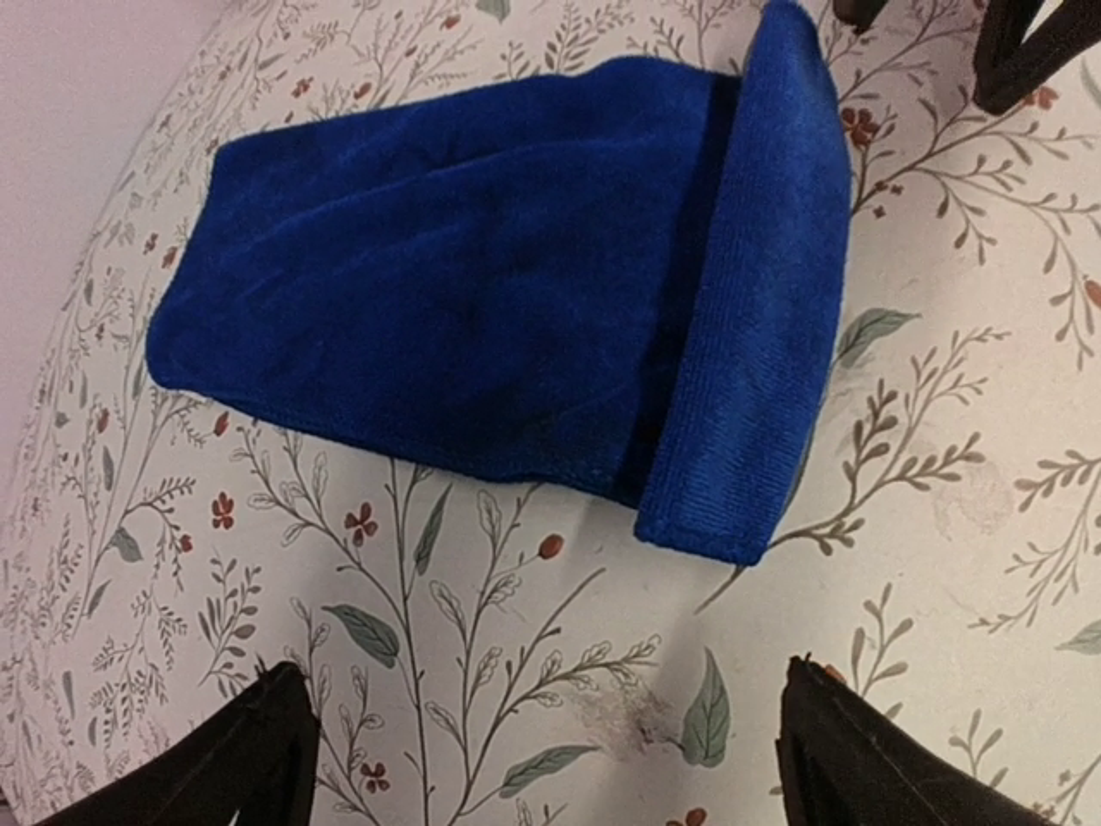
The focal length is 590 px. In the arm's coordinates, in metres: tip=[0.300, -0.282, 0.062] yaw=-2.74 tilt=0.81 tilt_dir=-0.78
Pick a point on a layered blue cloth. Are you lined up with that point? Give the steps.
Layered blue cloth: pixel (553, 279)
Spot straight below the gripper: (628, 657)
Gap right in the image ≈ -0.016 m
Gap up in the image ≈ 0.107 m
Image right, in the arm's axes = (cos(yaw), sin(yaw)) = (cos(-2.74), sin(-2.74)) = (-0.920, -0.391)
Image up, in the arm's axes = (-sin(yaw), cos(yaw)) = (0.391, -0.920)
Move = gap right * image right + gap up * image up = -0.016 * (-0.920, -0.391) + 0.107 * (0.391, -0.920) = (0.057, -0.092) m
Target = tip + move = (0.300, -0.282) + (0.057, -0.092) = (0.357, -0.374) m
Length of the move = sqrt(0.057^2 + (-0.092)^2) = 0.108 m
Lined up (within 0.02 m)? 0.108 >= 0.02, so no
